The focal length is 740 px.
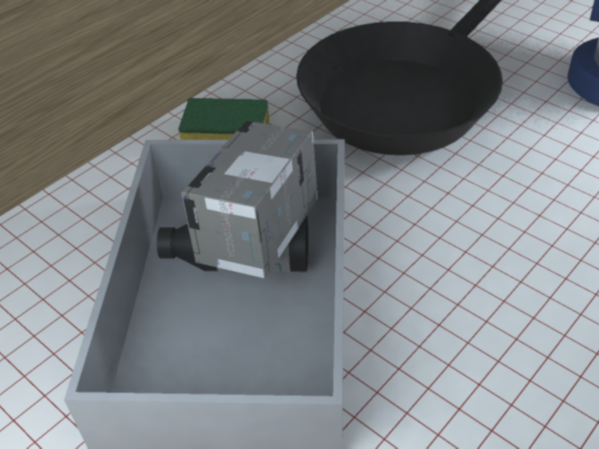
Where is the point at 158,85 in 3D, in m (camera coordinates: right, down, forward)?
(-0.458, -0.449, 2.409)

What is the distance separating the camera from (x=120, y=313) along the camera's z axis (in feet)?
2.122

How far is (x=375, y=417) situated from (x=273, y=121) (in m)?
0.411

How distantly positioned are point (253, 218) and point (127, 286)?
0.512 feet

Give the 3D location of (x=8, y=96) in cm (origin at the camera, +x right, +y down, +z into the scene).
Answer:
(-93.7, -41.2, 239.9)

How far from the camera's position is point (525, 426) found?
0.587 m

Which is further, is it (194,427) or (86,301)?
(86,301)

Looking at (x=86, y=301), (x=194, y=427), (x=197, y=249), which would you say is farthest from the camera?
(x=86, y=301)

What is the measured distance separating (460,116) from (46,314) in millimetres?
507

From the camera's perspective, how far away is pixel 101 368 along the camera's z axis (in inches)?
23.46

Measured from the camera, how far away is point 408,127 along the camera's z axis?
85.9 cm

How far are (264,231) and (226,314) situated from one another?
0.373 feet

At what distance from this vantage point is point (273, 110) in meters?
0.900

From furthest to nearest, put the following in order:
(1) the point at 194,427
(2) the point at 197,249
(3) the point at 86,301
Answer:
(3) the point at 86,301
(2) the point at 197,249
(1) the point at 194,427

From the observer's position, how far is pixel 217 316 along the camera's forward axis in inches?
26.57

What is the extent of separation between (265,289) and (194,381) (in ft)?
0.373

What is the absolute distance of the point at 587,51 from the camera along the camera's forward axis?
0.903 m

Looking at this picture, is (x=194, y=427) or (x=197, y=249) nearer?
(x=194, y=427)

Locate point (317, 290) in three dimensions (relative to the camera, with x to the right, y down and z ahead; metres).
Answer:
(0.017, 0.062, 0.691)

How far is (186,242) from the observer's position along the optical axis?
0.685 metres

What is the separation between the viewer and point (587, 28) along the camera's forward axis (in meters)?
1.007

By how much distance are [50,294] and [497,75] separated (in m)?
0.547
